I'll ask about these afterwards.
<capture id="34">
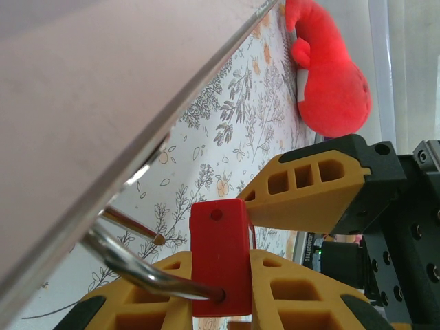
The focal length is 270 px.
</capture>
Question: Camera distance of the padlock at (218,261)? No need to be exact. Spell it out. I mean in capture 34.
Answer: Nine centimetres

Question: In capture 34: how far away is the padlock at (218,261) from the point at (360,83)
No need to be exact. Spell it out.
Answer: Thirty-seven centimetres

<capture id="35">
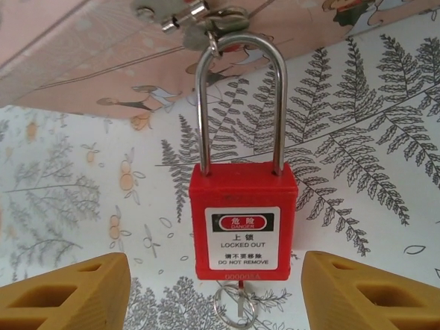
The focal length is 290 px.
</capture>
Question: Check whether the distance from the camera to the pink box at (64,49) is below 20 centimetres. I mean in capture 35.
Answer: Yep

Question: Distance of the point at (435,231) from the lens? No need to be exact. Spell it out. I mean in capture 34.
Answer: Ten centimetres

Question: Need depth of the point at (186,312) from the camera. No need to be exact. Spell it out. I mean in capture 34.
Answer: Six centimetres

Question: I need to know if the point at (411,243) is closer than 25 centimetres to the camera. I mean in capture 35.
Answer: Yep

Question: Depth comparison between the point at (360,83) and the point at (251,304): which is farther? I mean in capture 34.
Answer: The point at (360,83)

